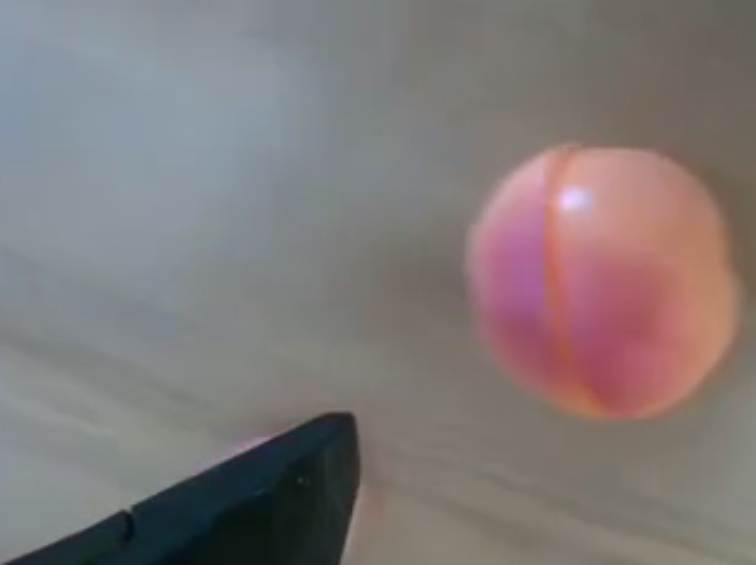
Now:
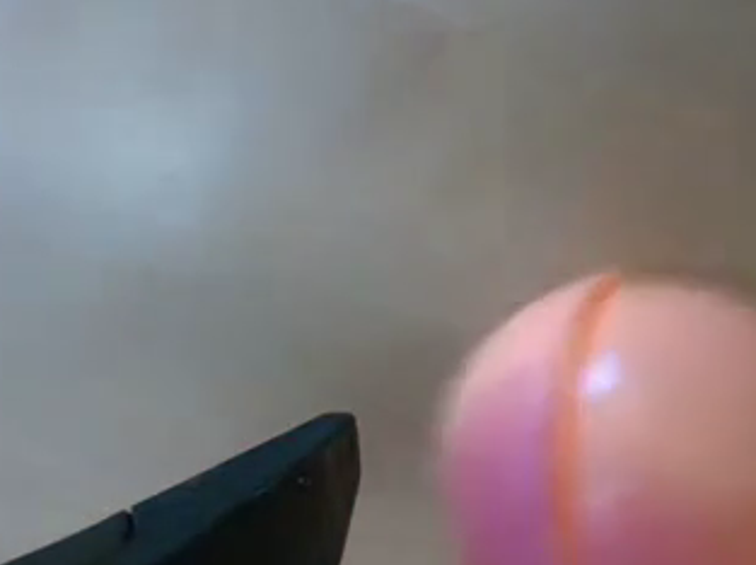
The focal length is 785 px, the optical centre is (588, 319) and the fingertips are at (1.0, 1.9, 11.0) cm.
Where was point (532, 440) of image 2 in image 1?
[530, 238]
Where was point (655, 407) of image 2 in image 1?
[609, 216]
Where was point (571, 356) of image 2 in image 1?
[551, 184]
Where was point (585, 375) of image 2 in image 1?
[561, 195]
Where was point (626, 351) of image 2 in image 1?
[588, 183]
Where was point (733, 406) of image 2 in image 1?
[661, 211]
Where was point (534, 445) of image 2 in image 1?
[532, 240]
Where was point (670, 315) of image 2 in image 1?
[617, 163]
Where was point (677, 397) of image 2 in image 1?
[626, 205]
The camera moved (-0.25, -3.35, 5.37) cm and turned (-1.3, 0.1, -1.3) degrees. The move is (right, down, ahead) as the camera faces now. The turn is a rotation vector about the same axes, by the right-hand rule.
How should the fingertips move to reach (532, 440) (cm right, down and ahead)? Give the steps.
In image 1: (530, 238)
Lens distortion: small
Corrected for the turn = (530, 238) rotated by (1.3, -0.1, 1.3) degrees = (531, 219)
Parallax in y = 219 − 440 = -221 px
Pixels from centre = 219 − 319 = -100 px
Depth = (focal length × move down − pixels from centre × move ahead) / parallax = (785 × (-3.35) − (-100) × 5.37) / (-221) = (-2629.75 − (-537)) / (-221) = -2092.75 / (-221) = 9.5 cm
Right of the camera = (x − centre x) × depth / focal length = (532 − 588) × 9.5 / 785 = -0.7 cm
Down from the camera = (y − centre y) × depth / focal length = (440 − 319) × 9.5 / 785 = 1.5 cm
Offset = (right, down, depth) − fingertips = (-0.7, 1.5, 9.5) − (1.0, 1.9, 11.0) = (-1.7, -0.4, -1.5) cm
If I closed now, would that point be between the fingertips? yes
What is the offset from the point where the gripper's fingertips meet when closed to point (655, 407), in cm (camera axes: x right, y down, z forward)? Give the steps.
In image 1: (609, 216)
Lens distortion: small
Corrected for the turn = (609, 216) rotated by (1.3, -0.1, 1.3) degrees = (610, 198)
Parallax in y = 198 − 407 = -209 px
Pixels from centre = 198 − 319 = -121 px
Depth = (focal length × move down − pixels from centre × move ahead) / parallax = (785 × (-3.35) − (-121) × 5.37) / (-209) = (-2629.75 − (-649.77)) / (-209) = -1979.98 / (-209) = 9.5 cm
Right of the camera = (x − centre x) × depth / focal length = (655 − 588) × 9.5 / 785 = 0.8 cm
Down from the camera = (y − centre y) × depth / focal length = (407 − 319) × 9.5 / 785 = 1.1 cm
Offset = (right, down, depth) − fingertips = (0.8, 1.1, 9.5) − (1.0, 1.9, 11.0) = (-0.2, -0.8, -1.5) cm
If I closed now, would that point be between the fingertips? maybe
